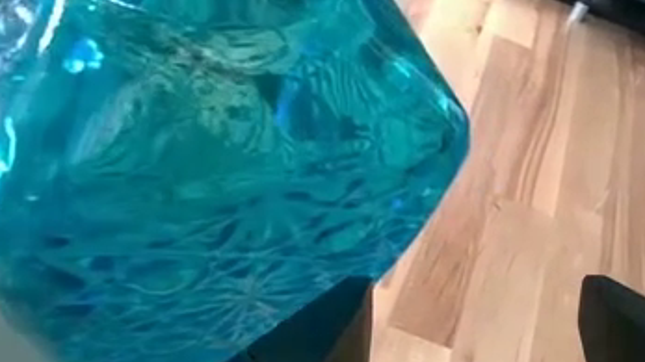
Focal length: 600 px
Of the surface at (566, 56) and the surface at (532, 221), nearest the camera position is the surface at (532, 221).
The picture puts the surface at (593, 69) at a depth of 0.489 m.
The segment joining the surface at (606, 164) and the surface at (528, 108) has a length of 0.073 m.
In the depth comparison of the surface at (536, 325) and the surface at (606, 164), the closer one is the surface at (536, 325).
The z-distance from the camera to the surface at (528, 108) is 0.447 m.
The segment joining the surface at (566, 56) and the surface at (497, 36) has a length of 0.063 m.
The surface at (497, 36) appears at a camera distance of 0.497 m.
